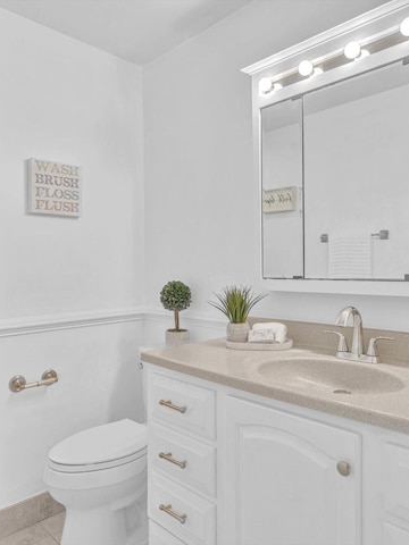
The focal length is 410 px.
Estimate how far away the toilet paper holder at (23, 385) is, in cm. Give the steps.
Edge pixels: (8, 386), (58, 375)
Real span ≈ 24.6 cm
Span in the image = √((58 − 8)² + (386 − 375)²) = 51 px
Distance = focal length × real span / span in the image = 410 × 24.6 / 51 = 197.8 cm
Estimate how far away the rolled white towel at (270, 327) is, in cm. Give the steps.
Edge pixels: (251, 331), (287, 332)
Real span ≈ 14.3 cm
Span in the image = √((287 − 251)² + (332 − 331)²) = 36 px
Distance = focal length × real span / span in the image = 410 × 14.3 / 36 = 162.9 cm
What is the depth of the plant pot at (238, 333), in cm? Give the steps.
Edge pixels: (226, 332), (249, 332)
Real span ≈ 9.4 cm
Span in the image = 249 − 226 = 23 px
Distance = focal length × real span / span in the image = 410 × 9.4 / 23 = 167.6 cm
